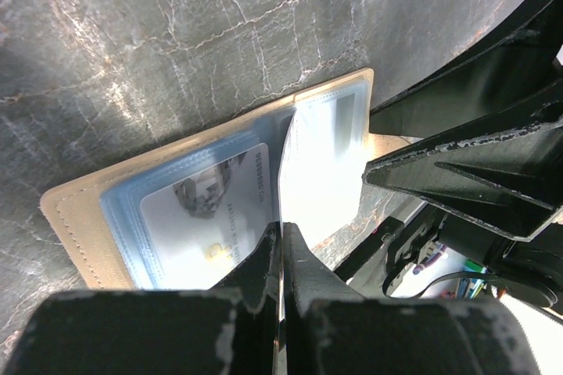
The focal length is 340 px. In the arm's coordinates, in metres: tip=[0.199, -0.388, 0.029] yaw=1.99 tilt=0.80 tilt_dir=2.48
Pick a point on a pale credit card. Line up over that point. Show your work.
Pale credit card: pixel (206, 215)
Spot straight below the gripper: (252, 210)
Gap right in the image ≈ -0.025 m
Gap up in the image ≈ 0.009 m
Image right, in the arm's axes = (cos(yaw), sin(yaw)) = (cos(1.99), sin(1.99)) = (-0.407, 0.913)
Image up, in the arm's axes = (-sin(yaw), cos(yaw)) = (-0.913, -0.407)
Move = gap right * image right + gap up * image up = -0.025 * (-0.407, 0.913) + 0.009 * (-0.913, -0.407) = (0.002, -0.026) m
New position = tip + move = (0.199, -0.388) + (0.002, -0.026) = (0.201, -0.414) m
Length of the move = sqrt(0.002^2 + (-0.026)^2) = 0.026 m
Lined up before the move (within 0.02 m)? 0.026 >= 0.02, so no
